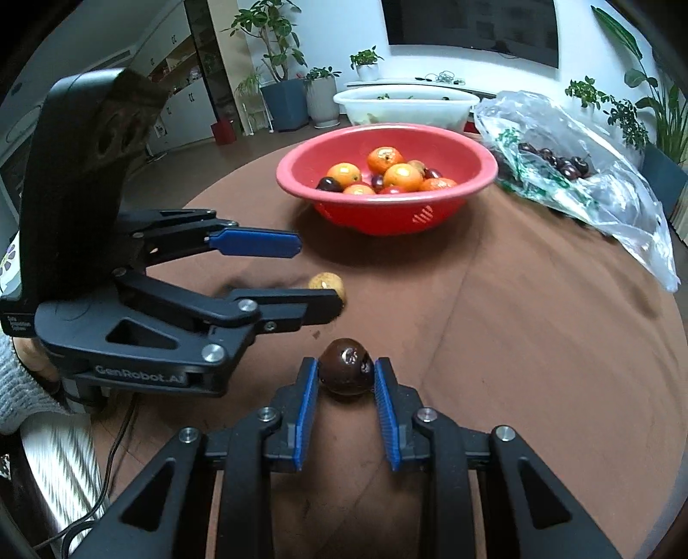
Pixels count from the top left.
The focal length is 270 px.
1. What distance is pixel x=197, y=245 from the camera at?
0.136 m from the camera.
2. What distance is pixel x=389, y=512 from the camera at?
0.086 m from the camera.
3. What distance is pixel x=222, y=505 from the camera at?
0.042 m from the camera.
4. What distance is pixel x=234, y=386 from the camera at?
0.137 m from the camera.
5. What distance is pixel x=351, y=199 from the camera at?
0.146 m from the camera.
